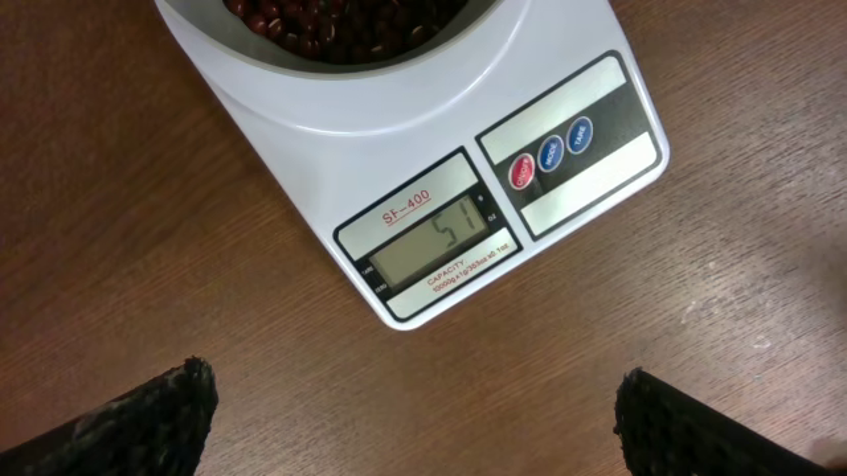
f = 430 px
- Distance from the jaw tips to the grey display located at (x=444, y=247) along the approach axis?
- 10.3 centimetres
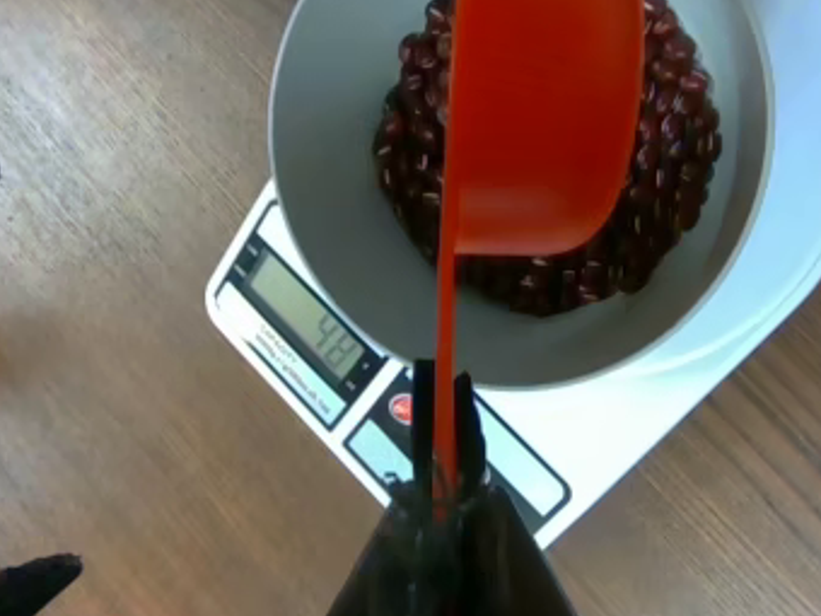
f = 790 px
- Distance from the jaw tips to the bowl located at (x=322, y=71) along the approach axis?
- 13.5 centimetres
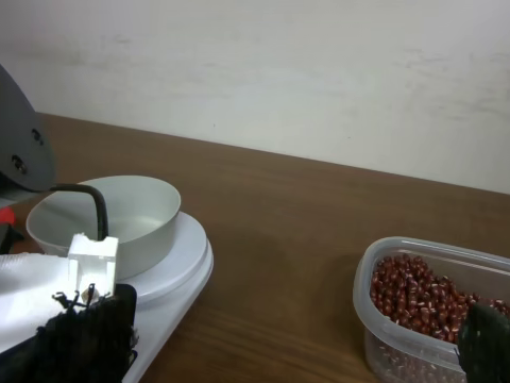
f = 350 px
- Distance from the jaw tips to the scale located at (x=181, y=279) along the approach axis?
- 17.0 centimetres
